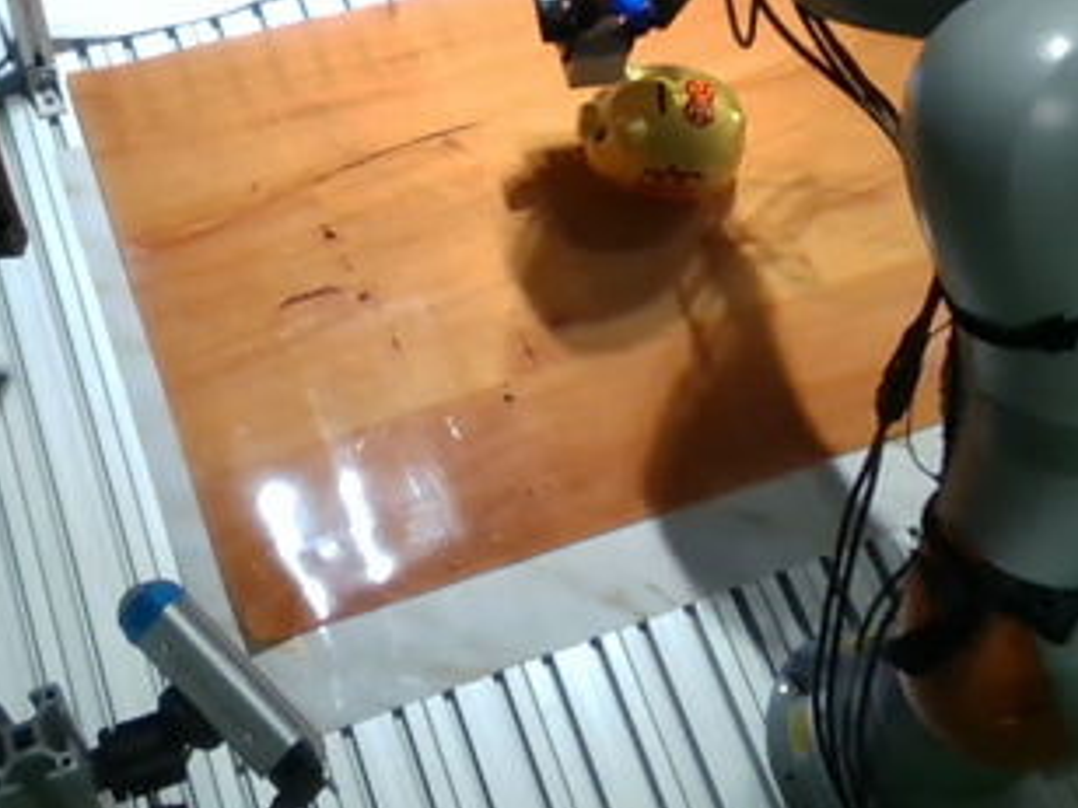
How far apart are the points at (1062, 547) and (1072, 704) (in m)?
0.107
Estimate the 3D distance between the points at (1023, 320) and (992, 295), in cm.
2.2
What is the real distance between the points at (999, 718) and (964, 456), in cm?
15.9
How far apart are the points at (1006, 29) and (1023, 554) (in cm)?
31.4
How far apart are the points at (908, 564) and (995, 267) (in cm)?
24.5
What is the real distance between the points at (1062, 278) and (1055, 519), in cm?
16.5
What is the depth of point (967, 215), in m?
0.813
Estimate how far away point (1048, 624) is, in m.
0.926
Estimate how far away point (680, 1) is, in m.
1.359
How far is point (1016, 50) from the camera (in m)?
0.783
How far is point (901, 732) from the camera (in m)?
0.998
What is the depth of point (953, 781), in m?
0.986
